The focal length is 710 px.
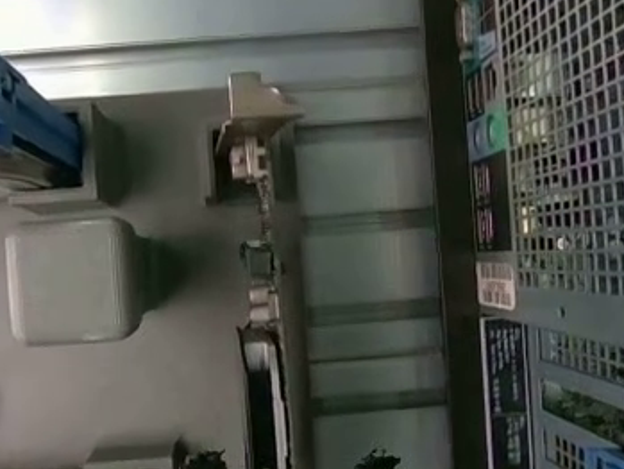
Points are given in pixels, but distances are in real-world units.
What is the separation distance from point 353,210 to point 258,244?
82 mm

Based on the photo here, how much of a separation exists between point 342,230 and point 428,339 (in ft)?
0.20

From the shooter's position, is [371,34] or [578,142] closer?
[578,142]

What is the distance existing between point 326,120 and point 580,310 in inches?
5.56

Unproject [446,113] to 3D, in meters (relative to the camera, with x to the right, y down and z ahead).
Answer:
(0.055, -0.049, 0.299)

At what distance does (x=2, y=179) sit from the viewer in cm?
22.1

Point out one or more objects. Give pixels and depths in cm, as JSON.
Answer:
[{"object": "gpu", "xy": [269, 455], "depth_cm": 22.5}]

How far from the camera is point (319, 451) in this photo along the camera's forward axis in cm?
30.7

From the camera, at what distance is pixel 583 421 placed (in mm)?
255

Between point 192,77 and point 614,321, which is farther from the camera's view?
point 192,77

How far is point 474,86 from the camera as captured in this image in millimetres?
289

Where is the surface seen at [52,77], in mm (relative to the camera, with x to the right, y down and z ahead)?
(-113, -68, 302)

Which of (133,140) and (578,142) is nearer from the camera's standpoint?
(578,142)

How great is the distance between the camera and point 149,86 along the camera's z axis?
0.30 meters

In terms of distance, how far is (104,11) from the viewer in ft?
1.00

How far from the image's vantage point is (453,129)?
0.983 ft

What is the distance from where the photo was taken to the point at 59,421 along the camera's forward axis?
0.29 metres

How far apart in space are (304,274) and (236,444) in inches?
3.13
